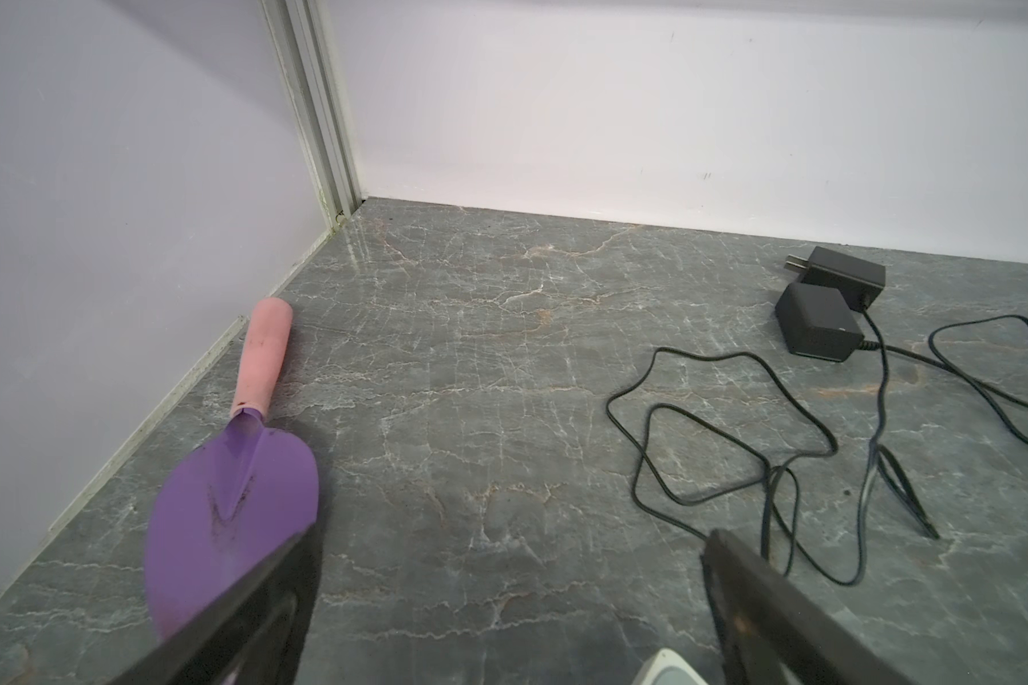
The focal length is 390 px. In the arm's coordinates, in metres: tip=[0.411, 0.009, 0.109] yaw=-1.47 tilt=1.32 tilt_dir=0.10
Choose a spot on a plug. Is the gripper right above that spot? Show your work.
Plug: at (855, 276)
Where the gripper would land: (496, 661)
Error right in the image ≈ 0.276 m
Error up in the image ≈ 0.212 m
Image right, in the arm's axes = (cos(yaw), sin(yaw)) = (cos(-1.47), sin(-1.47)) = (0.101, -0.995)
Image up, in the arm's axes = (-sin(yaw), cos(yaw)) = (0.995, 0.101)
Move = error right × image right + error up × image up = 0.276 × (0.101, -0.995) + 0.212 × (0.995, 0.101) = (0.239, -0.253) m
Goal = tip + move = (0.411, 0.009) + (0.239, -0.253) = (0.650, -0.244) m
Length of the move = √(0.239² + (-0.253)²) = 0.348 m
Lined up (within 0.02 m)? 0.348 ≥ 0.02, so no
